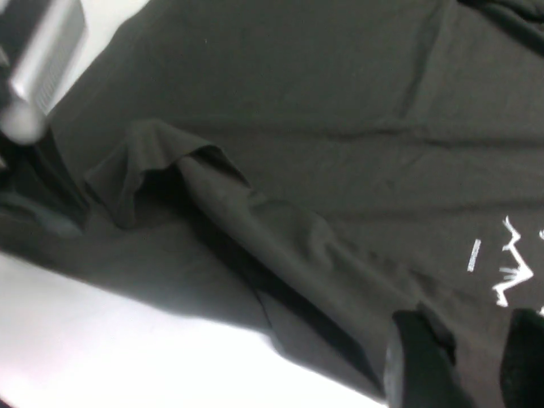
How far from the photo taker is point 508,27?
53.0 cm

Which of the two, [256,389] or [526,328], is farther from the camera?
[256,389]

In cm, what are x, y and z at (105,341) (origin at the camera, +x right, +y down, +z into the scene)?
(-13.0, 10.8, 40.2)

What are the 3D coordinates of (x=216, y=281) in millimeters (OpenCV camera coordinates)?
(-46, 64, 418)

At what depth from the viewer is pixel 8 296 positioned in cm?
42.9

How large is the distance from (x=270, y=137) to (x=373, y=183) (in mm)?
108

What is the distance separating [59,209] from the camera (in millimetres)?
340

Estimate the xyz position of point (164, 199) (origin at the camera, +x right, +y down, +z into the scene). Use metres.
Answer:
(-0.096, -0.004, 0.460)

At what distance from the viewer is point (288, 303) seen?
404mm

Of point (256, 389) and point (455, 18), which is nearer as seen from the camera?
point (256, 389)

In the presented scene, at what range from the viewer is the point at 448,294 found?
0.396 metres

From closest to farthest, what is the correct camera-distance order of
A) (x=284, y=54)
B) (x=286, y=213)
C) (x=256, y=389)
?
(x=256, y=389) < (x=286, y=213) < (x=284, y=54)

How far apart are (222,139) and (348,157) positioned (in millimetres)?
120

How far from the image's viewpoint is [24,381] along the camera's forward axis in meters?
0.392

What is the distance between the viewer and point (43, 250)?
1.462 ft

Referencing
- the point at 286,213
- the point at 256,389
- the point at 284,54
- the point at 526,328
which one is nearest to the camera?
the point at 526,328

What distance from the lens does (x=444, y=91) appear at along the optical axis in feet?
1.633

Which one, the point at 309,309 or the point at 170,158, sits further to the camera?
the point at 170,158

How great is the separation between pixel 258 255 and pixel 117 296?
0.119m

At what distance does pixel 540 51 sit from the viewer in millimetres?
512

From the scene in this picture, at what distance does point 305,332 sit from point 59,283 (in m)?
0.209

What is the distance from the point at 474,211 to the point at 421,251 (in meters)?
0.060

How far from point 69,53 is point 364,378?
0.288 meters
